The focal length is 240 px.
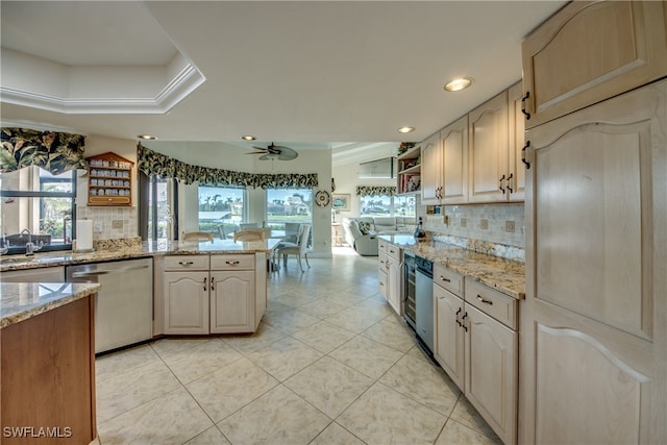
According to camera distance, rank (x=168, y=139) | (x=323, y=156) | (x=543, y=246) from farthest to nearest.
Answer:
1. (x=323, y=156)
2. (x=168, y=139)
3. (x=543, y=246)

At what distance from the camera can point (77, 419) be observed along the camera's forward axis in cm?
121

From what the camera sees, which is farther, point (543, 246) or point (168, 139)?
point (168, 139)

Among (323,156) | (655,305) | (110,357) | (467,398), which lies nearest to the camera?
(655,305)

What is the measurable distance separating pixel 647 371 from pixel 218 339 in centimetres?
279

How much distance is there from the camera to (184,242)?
3176 millimetres

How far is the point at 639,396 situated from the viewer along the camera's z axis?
725 millimetres

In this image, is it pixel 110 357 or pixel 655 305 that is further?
pixel 110 357

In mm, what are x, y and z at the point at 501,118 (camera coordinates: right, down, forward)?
(1151, -712, 1646)

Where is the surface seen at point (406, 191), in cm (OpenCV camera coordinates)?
(107, -45, 349)

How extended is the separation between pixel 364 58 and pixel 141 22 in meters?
1.43

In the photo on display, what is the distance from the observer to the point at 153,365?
202cm

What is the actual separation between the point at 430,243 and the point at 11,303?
3062mm

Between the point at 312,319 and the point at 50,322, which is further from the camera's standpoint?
the point at 312,319

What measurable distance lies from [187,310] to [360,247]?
5.20 meters

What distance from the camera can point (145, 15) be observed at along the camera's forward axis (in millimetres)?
1467

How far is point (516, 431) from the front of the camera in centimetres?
117

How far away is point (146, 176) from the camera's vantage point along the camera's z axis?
3.37m

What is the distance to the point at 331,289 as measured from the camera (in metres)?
4.04

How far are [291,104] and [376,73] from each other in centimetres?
75

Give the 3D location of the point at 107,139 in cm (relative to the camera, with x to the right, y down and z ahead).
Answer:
(-248, -92, 265)

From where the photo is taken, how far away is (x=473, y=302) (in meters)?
1.45

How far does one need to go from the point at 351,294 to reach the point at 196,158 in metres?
3.99
